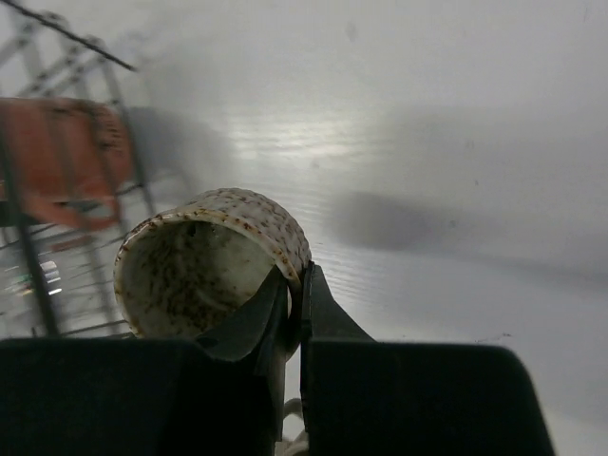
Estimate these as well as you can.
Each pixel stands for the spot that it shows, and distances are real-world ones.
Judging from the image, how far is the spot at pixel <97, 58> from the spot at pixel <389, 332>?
Best guess: 29.8 centimeters.

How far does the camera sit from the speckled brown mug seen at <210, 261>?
It's 16.5 centimeters away.

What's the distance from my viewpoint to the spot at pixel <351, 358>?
3.3 centimeters or so.

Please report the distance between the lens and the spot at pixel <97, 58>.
Around 29.0 centimeters.

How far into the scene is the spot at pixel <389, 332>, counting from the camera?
Somewhere near 22.5 centimeters.

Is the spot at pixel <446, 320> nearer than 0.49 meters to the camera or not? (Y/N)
Y

